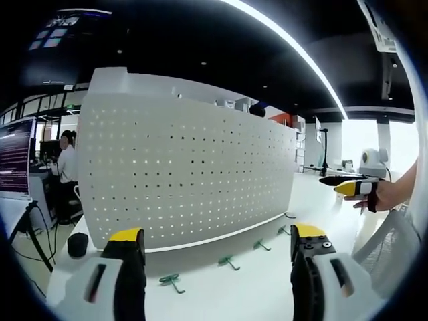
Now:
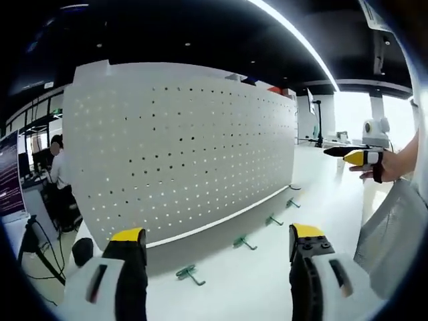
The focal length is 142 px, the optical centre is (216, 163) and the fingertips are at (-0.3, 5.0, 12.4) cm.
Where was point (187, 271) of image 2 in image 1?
[170, 278]
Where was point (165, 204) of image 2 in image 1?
[161, 217]
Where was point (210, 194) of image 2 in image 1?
[204, 215]
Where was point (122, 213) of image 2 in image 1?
[121, 218]
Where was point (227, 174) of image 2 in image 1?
[221, 197]
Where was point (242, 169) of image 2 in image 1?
[237, 195]
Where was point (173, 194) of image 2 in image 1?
[169, 210]
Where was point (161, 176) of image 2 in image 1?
[160, 191]
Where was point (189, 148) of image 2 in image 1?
[191, 170]
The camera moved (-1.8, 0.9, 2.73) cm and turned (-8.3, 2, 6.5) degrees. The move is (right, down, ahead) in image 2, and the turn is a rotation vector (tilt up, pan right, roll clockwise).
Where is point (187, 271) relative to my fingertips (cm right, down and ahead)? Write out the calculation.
In image 1: (170, 278)
Lens distortion: too large to triangulate
Depth ≈ 20.1 cm
Right of the camera ≈ -5.3 cm
Down from the camera ≈ 19.9 cm
From the fingertips = (right, down, depth) - fingertips = (-5.3, 19.9, 20.1) - (-0.3, 5.0, 12.4) = (-5.0, 14.9, 7.7) cm
If I closed now, would that point be between the fingertips? no
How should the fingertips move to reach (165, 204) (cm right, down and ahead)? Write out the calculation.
In image 1: (161, 217)
Lens distortion: too large to triangulate
Depth ≈ 27.5 cm
Right of the camera ≈ -10.6 cm
Down from the camera ≈ 8.6 cm
From the fingertips = (right, down, depth) - fingertips = (-10.6, 8.6, 27.5) - (-0.3, 5.0, 12.4) = (-10.3, 3.6, 15.1) cm
If I closed now, would that point be between the fingertips? no
